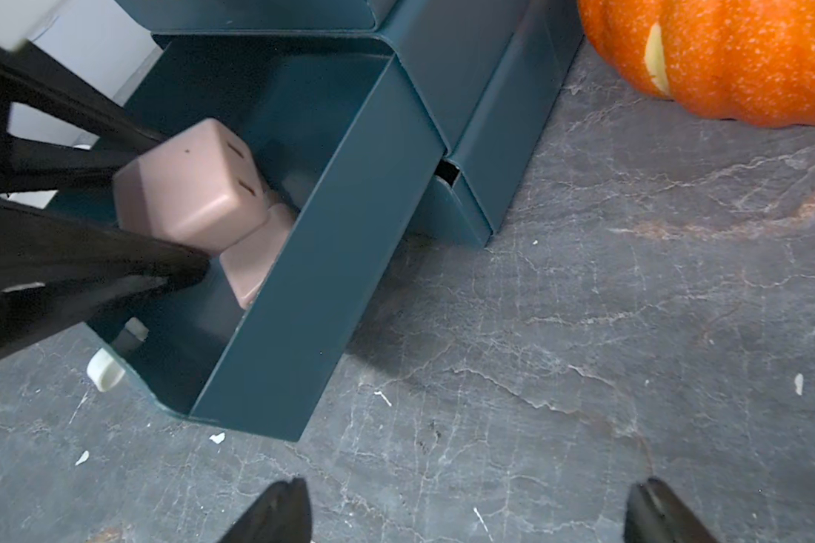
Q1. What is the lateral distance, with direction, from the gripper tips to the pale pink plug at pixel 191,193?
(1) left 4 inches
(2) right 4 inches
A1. 1

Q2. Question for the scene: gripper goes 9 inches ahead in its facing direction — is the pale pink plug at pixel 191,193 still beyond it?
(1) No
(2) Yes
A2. 1

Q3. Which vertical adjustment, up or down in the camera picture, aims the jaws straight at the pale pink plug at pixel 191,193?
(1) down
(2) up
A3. 2

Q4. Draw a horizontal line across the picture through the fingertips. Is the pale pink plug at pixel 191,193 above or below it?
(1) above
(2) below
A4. 1

